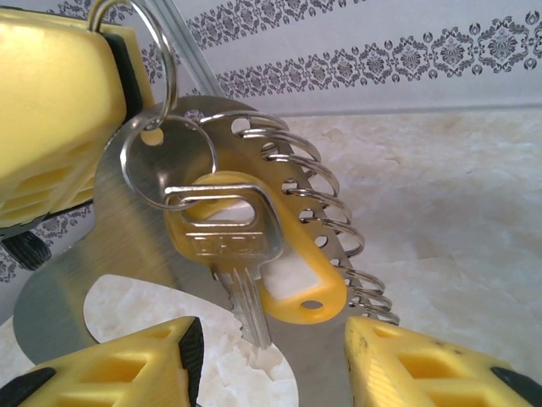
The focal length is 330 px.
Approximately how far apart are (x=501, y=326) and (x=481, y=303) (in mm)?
23

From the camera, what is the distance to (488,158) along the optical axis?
0.391m

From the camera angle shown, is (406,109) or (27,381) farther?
(406,109)

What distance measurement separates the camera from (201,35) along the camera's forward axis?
0.760m

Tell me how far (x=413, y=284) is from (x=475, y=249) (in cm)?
6.8

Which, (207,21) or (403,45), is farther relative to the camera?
(207,21)

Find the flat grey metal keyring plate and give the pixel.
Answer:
(118, 242)

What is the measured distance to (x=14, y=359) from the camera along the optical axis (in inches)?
19.76

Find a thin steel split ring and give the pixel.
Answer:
(124, 165)

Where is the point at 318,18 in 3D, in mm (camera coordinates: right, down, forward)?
(80, -316, 554)

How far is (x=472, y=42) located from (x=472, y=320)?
37.2cm

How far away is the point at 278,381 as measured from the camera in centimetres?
30.4

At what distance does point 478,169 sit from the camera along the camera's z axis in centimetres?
38.6

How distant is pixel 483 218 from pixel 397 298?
0.124 metres

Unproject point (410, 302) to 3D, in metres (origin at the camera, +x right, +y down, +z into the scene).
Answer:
(0.129, 0.088, 0.306)

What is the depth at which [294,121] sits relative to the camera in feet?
2.261

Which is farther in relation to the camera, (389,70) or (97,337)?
(389,70)

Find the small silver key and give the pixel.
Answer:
[224, 242]

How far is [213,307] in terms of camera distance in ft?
1.332

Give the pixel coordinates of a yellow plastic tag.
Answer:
(309, 292)

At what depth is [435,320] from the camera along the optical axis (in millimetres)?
285
